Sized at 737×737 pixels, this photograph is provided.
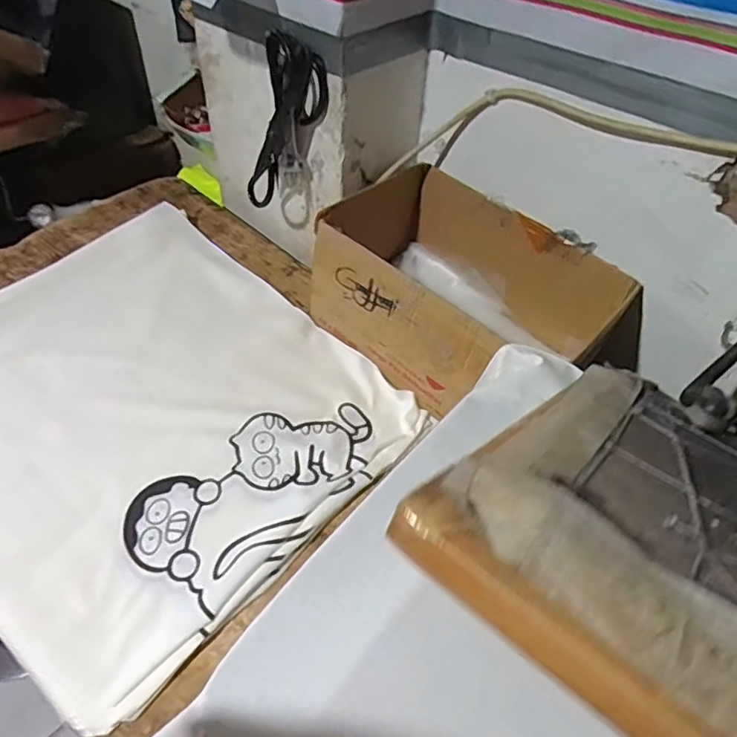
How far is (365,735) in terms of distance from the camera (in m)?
0.403

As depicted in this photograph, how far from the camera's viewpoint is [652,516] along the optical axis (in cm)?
30.1

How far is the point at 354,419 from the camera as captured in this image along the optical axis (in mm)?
788

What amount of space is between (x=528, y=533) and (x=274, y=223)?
83.6 cm

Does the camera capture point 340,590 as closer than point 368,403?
Yes

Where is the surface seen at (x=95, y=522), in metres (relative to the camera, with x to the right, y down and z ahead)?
(-0.308, 0.174, 0.657)

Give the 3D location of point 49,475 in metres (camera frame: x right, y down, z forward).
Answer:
(-0.373, 0.125, 0.680)

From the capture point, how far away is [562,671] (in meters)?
0.230

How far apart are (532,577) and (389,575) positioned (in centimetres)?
25.0

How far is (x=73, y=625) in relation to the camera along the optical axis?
59.1cm

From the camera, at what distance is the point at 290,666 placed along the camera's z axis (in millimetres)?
428

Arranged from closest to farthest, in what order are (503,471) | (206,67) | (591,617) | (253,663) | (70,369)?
1. (591,617)
2. (503,471)
3. (253,663)
4. (70,369)
5. (206,67)

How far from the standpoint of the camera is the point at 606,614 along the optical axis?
0.232 m

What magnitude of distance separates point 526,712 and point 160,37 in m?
1.284

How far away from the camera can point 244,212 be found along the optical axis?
3.375 ft

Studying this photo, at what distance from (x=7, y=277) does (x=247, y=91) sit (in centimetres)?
46.4

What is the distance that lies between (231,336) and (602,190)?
53.1 cm

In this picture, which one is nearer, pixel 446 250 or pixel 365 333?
pixel 365 333

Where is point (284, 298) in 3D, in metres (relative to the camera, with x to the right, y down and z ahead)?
(-0.130, -0.109, 0.906)

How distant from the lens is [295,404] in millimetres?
789

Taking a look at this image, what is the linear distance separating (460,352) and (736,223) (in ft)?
1.086

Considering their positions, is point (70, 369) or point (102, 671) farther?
point (70, 369)

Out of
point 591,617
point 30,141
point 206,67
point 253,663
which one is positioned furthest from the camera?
point 30,141
